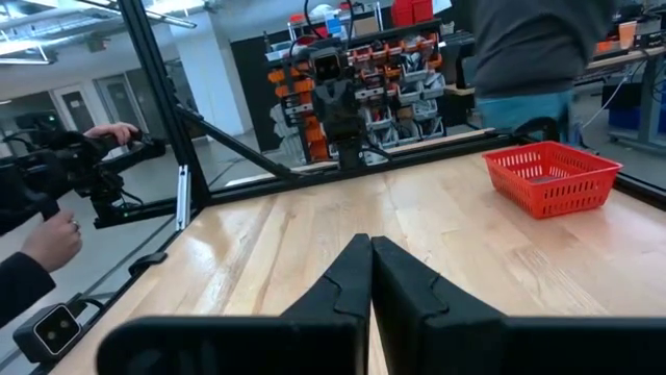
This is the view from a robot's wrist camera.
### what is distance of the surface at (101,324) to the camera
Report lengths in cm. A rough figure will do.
44 centimeters

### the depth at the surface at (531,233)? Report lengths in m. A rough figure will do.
0.42 meters

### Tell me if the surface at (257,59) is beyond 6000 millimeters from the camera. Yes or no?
no

